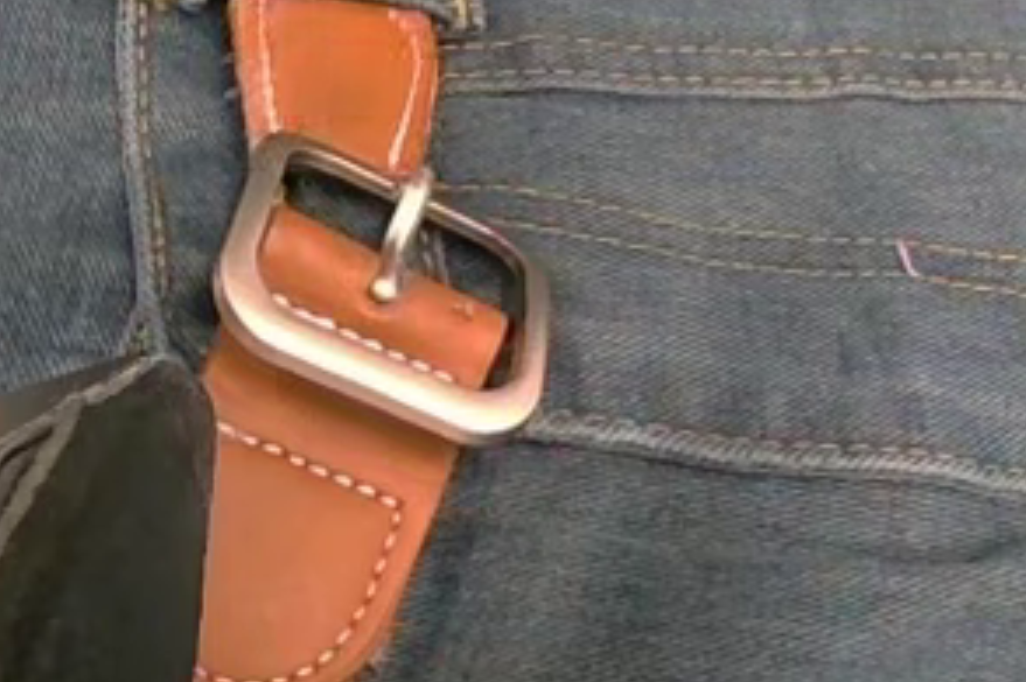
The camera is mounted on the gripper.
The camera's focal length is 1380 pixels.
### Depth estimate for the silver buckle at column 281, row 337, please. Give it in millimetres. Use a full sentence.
From where the picture was taken, the silver buckle at column 281, row 337 is about 155 mm away.

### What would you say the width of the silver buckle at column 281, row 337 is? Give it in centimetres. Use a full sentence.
Side to side, the width of the silver buckle at column 281, row 337 is about 4.0 cm.

